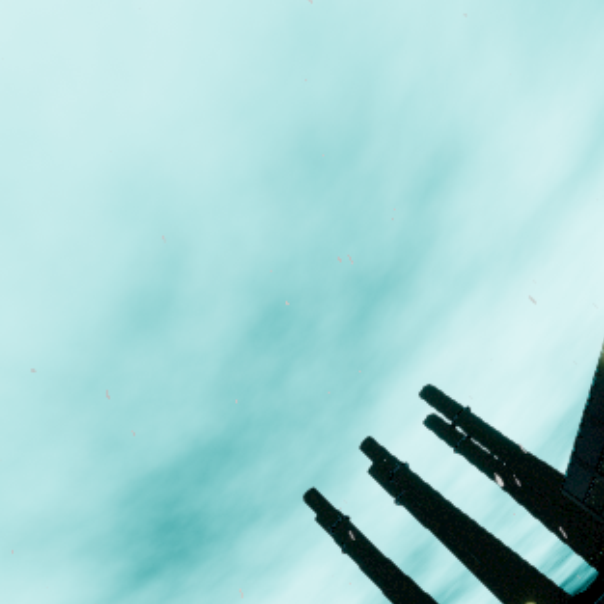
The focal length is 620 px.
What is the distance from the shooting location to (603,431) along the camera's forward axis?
52.9 m

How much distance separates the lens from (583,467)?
59.1 metres

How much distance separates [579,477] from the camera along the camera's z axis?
61314 millimetres

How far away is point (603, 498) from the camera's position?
60.7m

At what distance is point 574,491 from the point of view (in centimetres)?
6402
